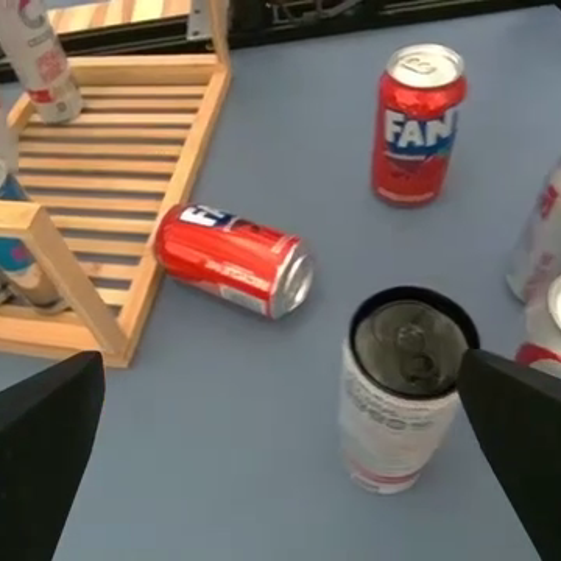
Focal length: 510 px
Where is the red canned beverage @ <423, 80> left-right relative to the gripper fingers, and how far?
Answer:
Right 5.1 in
in gripper frame, up/down to the red canned beverage @ <423, 80>?
Answer:
Up 2.8 in
How far does the hand have to reach forward to get level with the red canned beverage @ <423, 80>?
Answer:
12.1 in
